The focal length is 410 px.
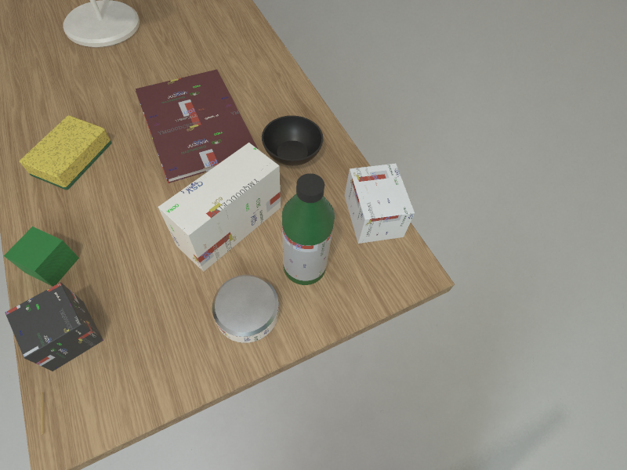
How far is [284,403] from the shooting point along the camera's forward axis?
1.07m

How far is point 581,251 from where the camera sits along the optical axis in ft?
4.44

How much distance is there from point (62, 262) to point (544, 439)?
3.828ft

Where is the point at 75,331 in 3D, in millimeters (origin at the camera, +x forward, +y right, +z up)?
(474, -275, -112)

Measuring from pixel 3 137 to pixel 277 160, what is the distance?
469mm

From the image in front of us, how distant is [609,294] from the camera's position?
4.187ft

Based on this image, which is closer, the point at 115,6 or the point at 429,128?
the point at 115,6

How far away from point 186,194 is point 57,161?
25.7 centimetres

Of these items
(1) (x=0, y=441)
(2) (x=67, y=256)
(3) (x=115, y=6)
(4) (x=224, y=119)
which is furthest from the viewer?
(1) (x=0, y=441)

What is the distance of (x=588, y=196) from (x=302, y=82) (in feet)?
4.03

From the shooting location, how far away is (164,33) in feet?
2.83

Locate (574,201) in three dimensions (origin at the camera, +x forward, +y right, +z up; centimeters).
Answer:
(146.1, 93.3, 11.9)

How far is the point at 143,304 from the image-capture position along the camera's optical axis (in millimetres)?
554

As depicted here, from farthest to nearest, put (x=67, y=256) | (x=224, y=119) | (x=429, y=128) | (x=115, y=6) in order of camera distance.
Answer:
(x=429, y=128) > (x=115, y=6) > (x=224, y=119) > (x=67, y=256)

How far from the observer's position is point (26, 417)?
0.48 metres

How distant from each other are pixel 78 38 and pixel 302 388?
95.0 cm

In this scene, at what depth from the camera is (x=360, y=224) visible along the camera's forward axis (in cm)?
59.2

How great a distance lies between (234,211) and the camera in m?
0.55

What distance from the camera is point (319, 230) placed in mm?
465

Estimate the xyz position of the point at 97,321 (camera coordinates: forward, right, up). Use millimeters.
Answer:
(539, -284, -114)

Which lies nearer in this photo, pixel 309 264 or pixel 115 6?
pixel 309 264

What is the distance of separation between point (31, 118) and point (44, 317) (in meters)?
0.43
